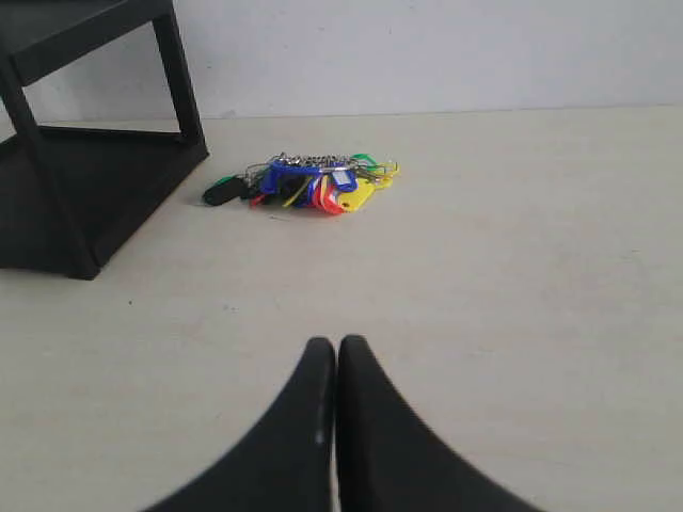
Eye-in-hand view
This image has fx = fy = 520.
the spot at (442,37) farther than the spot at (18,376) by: 25.0 cm
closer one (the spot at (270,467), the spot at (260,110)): the spot at (270,467)
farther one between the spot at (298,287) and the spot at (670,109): the spot at (670,109)
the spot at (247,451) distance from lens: 7.2 cm
